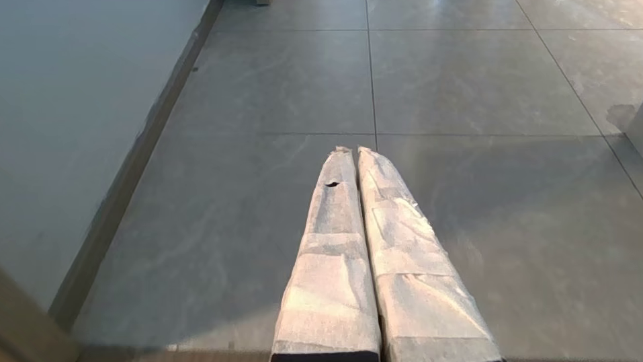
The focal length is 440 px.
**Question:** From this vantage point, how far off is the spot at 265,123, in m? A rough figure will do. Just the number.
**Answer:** 1.25

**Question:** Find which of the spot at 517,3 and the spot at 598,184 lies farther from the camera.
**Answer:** spot at 517,3

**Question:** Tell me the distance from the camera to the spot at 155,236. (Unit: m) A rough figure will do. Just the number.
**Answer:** 0.97

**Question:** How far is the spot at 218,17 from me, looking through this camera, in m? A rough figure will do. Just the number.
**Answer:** 1.75

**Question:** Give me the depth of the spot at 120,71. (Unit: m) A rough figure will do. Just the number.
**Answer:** 1.01

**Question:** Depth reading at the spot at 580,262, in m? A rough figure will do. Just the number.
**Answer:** 0.90

